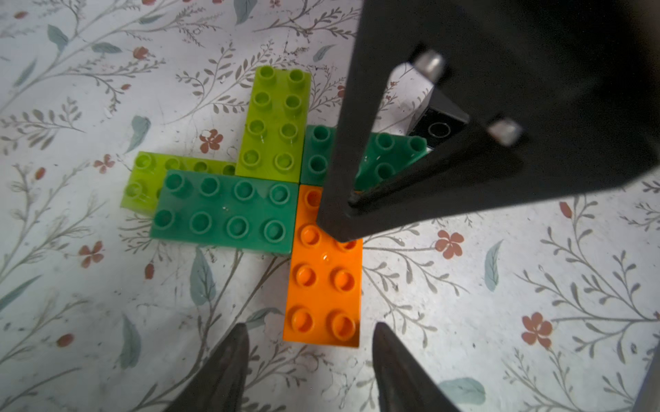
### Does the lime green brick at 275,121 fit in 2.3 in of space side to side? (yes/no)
Yes.

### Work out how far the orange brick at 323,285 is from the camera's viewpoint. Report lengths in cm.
Estimated at 10 cm.

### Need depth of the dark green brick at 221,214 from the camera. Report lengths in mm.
About 105 mm.

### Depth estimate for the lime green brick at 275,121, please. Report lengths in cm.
Estimated at 12 cm.

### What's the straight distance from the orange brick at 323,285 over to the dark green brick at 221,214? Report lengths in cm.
My estimate is 5 cm.

